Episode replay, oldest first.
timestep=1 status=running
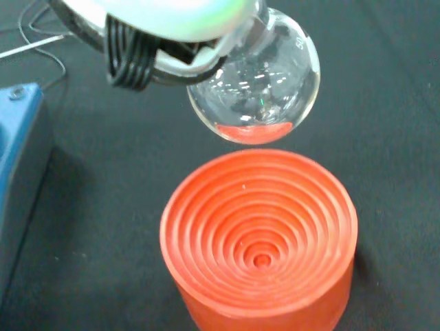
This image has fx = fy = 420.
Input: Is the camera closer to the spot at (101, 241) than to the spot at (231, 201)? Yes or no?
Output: No
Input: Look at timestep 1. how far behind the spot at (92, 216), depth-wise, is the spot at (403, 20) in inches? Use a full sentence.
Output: Subtracting the depth of the spot at (92, 216) from that of the spot at (403, 20) gives 4.8 inches.
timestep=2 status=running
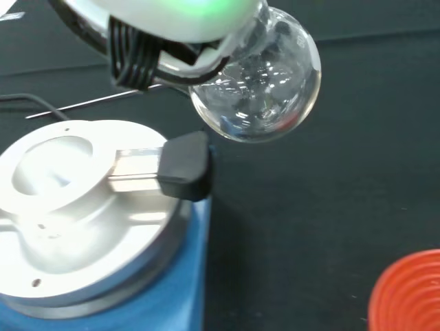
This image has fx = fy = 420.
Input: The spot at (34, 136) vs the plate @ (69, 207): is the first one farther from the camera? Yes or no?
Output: Yes
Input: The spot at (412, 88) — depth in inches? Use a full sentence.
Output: The spot at (412, 88) appears at a camera distance of 17.0 inches.
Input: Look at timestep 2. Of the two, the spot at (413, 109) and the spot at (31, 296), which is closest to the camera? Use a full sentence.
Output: The spot at (413, 109) and the spot at (31, 296) differ in depth, and the closer of them is the spot at (31, 296).
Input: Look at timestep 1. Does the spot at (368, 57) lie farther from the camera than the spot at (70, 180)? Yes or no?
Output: Yes
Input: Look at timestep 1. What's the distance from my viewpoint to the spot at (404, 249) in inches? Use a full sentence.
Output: The spot at (404, 249) lies at roughly 9.6 inches from the camera.
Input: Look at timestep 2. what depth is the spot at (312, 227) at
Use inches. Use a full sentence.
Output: The depth of the spot at (312, 227) is 13.2 inches.
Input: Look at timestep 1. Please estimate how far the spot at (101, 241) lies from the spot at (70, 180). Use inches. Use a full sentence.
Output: A string stretched from the spot at (101, 241) to the spot at (70, 180) would measure 2.6 inches.
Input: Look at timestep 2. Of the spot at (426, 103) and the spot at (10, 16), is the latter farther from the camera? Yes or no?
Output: Yes
